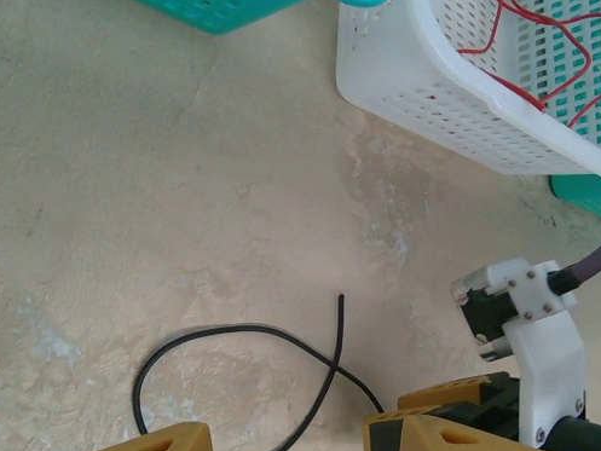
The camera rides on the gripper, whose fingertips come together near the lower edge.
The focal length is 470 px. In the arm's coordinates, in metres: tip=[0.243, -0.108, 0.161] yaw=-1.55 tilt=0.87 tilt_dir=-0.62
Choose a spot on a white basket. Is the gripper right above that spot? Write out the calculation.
White basket: at (404, 73)
Going straight down, the gripper lands at: (112, 394)
Gap right in the picture ≈ 0.116 m
Gap up in the picture ≈ 0.167 m
Picture right, in the arm's axes = (cos(yaw), sin(yaw)) = (cos(-1.55), sin(-1.55)) = (0.021, -1.000)
Picture up, in the arm's axes = (-sin(yaw), cos(yaw)) = (1.000, 0.021)
Move = gap right * picture right + gap up * picture up = 0.116 * (0.021, -1.000) + 0.167 * (1.000, 0.021) = (0.169, -0.112) m
Target = tip + move = (0.243, -0.108) + (0.169, -0.112) = (0.412, -0.220) m
Length of the move = sqrt(0.169^2 + (-0.112)^2) = 0.203 m
Lined up (within 0.02 m)? 0.203 >= 0.02, so no
